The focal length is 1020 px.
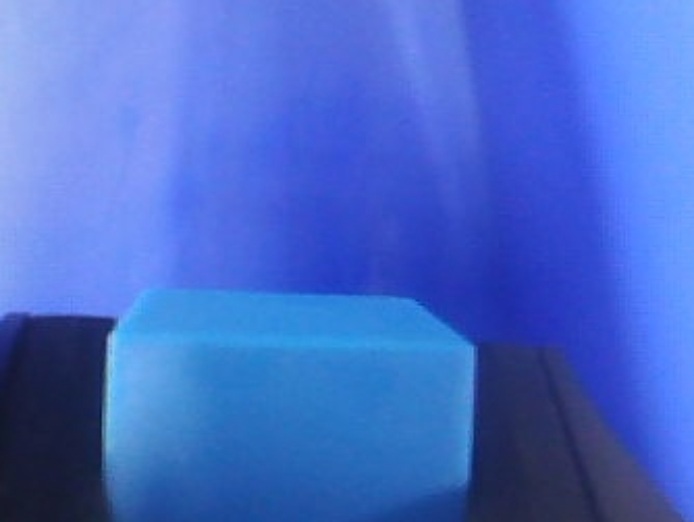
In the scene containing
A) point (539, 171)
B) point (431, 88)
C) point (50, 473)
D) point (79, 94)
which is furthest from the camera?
point (431, 88)

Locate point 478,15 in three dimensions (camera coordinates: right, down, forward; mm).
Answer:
(65, -121, 504)

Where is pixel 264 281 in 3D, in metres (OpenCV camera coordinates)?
(-0.034, 0.009, 0.422)

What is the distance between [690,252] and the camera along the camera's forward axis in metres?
0.31

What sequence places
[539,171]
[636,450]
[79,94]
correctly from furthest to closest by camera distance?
1. [79,94]
2. [539,171]
3. [636,450]

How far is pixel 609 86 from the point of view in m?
0.37

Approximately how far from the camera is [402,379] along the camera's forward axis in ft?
0.29

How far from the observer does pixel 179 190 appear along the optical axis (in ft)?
1.43

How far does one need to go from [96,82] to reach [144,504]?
394mm

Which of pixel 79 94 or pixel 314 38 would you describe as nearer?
pixel 79 94

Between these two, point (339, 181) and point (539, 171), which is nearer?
point (539, 171)

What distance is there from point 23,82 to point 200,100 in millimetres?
80

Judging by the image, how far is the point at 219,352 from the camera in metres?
0.09

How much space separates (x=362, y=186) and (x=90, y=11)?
0.16 metres

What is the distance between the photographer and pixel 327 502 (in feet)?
0.30

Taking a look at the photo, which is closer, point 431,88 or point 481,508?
point 481,508

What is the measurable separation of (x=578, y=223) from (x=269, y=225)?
0.423ft

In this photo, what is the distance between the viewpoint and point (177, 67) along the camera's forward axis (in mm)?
472

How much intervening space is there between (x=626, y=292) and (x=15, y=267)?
0.23m

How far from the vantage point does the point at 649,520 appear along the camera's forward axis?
0.281 feet

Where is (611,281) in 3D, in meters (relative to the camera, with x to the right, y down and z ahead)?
(0.088, 0.006, 0.356)

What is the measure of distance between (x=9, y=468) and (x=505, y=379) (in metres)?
0.05

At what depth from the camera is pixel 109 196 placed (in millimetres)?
426
